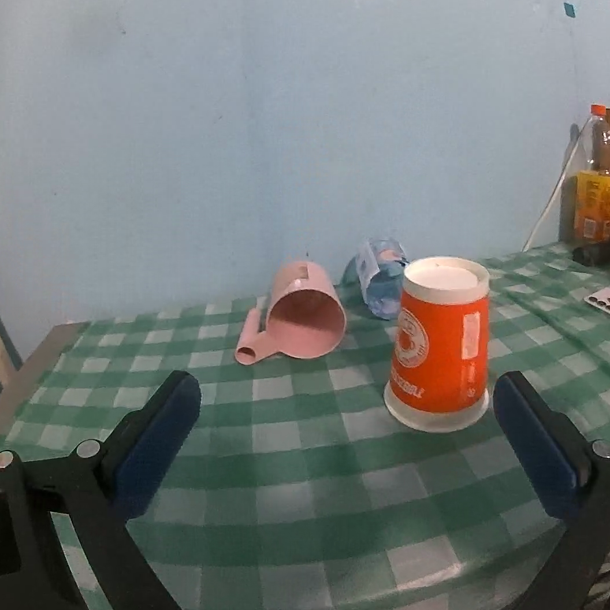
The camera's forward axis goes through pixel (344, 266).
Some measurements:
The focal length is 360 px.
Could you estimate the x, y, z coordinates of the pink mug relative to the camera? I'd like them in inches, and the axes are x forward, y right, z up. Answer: (15.5, -1.7, -2.4)
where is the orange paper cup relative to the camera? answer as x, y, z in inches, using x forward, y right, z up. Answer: (9.0, 2.5, -3.4)
